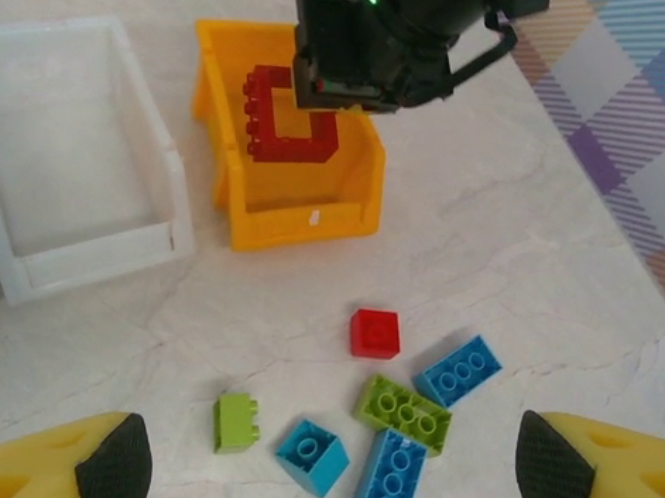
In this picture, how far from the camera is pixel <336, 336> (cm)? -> 42.4 cm.
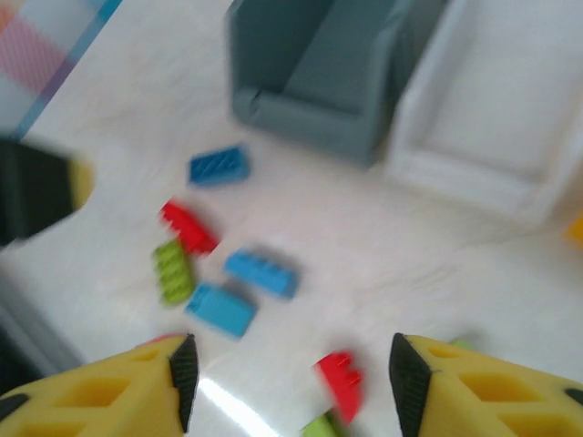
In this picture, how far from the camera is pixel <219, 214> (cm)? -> 38.6 cm.
